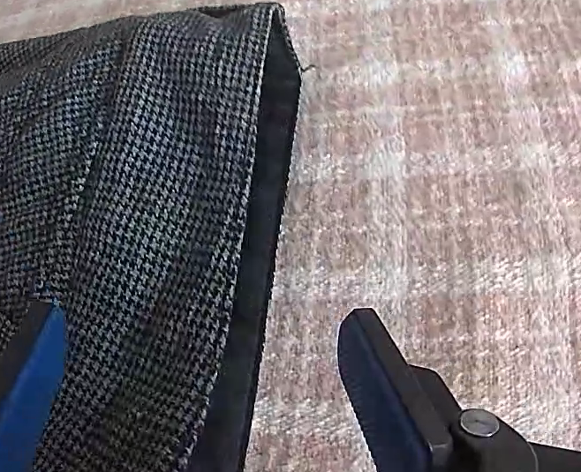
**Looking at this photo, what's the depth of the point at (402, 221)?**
15.9 cm

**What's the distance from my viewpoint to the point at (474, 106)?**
17.1 cm

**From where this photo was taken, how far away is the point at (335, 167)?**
17.2 cm

